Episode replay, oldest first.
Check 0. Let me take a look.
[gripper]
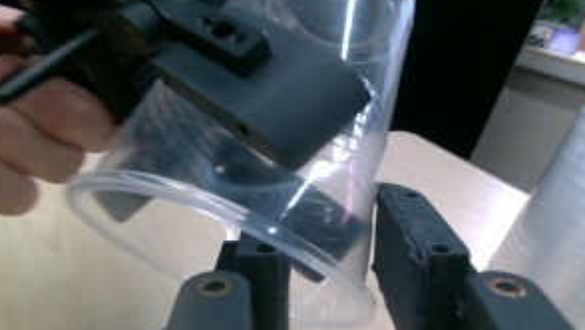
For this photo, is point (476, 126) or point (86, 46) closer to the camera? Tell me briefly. Point (86, 46).
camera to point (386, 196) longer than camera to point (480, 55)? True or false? false
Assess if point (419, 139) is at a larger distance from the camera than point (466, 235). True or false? true
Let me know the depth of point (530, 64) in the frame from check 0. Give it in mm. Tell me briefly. Approximately 1515 mm.
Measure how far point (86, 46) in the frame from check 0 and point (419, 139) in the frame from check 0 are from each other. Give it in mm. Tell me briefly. roughly 609 mm
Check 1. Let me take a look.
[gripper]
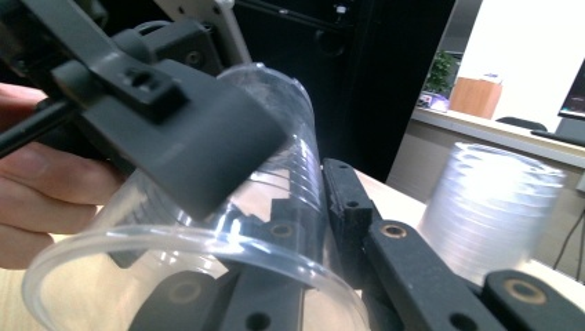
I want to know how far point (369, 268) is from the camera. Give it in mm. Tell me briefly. About 72 mm.
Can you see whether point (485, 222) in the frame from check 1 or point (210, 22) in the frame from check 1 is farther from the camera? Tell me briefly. Point (210, 22) in the frame from check 1, by depth.
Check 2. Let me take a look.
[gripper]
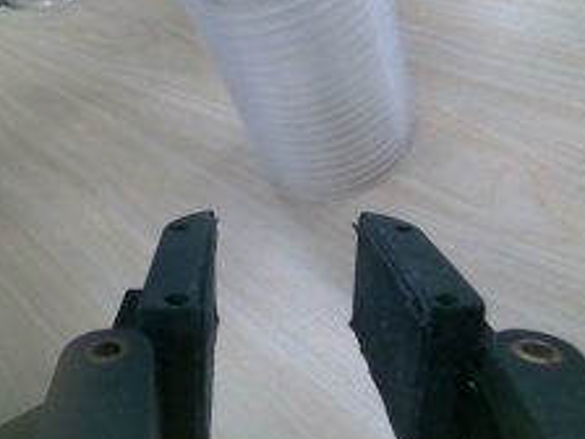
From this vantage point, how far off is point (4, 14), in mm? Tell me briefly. About 486 mm.
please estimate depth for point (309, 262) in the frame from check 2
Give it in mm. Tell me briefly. The camera is 227 mm from point (309, 262) in the frame from check 2.
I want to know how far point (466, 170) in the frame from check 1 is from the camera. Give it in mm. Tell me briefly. Point (466, 170) in the frame from check 1 sits about 153 mm away.
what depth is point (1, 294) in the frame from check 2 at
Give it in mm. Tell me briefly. I'd estimate 268 mm.
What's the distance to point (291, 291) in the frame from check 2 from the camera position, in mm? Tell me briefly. Depth: 222 mm.
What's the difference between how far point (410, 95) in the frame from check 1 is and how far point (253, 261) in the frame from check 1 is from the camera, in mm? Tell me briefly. 1380 mm more distance.
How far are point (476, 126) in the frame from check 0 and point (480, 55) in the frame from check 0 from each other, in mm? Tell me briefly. Best guess: 264 mm.
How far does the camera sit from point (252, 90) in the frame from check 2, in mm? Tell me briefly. It's roughly 208 mm from the lens.
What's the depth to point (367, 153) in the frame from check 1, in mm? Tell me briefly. Close to 1659 mm.
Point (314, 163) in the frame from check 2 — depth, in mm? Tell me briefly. It's roughly 229 mm from the lens.
